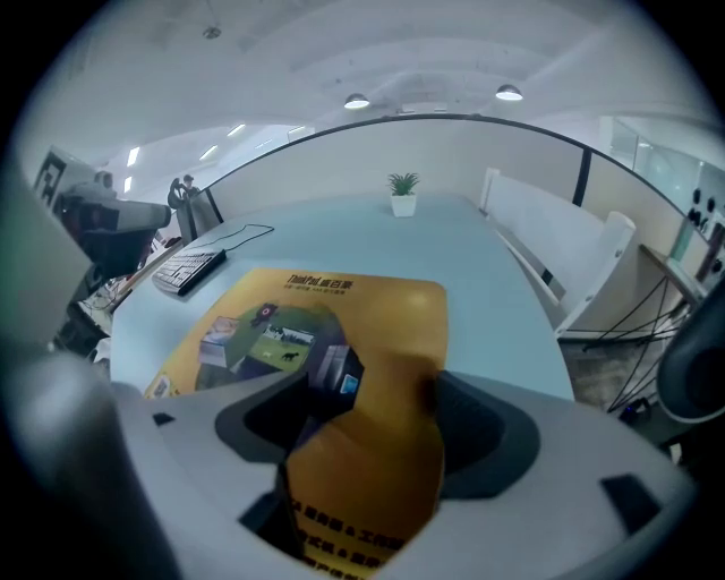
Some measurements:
how far away is point (327,172) from point (241,160)
Measure in centimetres. Digits only.

653.1

From this vantage point, how far off is point (327,172)? Measure in centimetres. Digits only.

57.4

Need to know how much deeper point (241,160) is than point (262,276). Measure in centimetres. Digits only.

384.5

Which one's nearer, point (521,312) or point (265,258)?

point (521,312)

From where the camera is, is point (454,344) the more distant one compared to point (330,283)?

No

